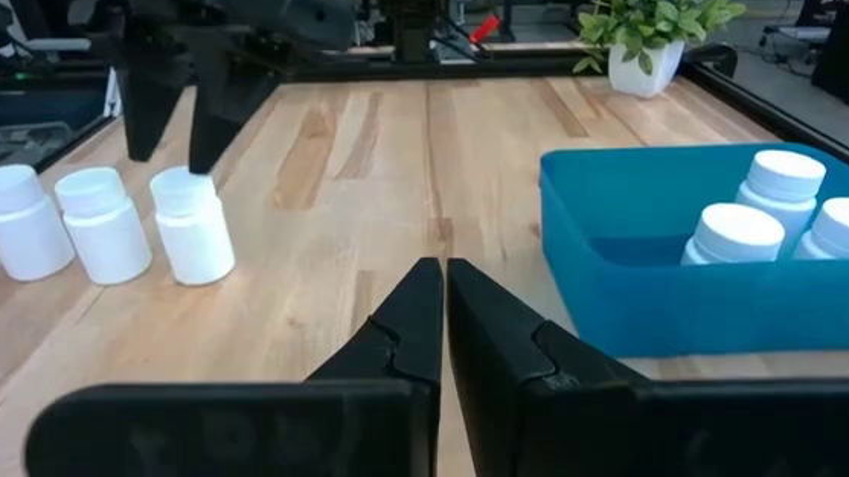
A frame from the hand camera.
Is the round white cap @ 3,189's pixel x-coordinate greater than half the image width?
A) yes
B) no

B

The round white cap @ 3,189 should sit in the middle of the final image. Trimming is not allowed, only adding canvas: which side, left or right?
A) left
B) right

A

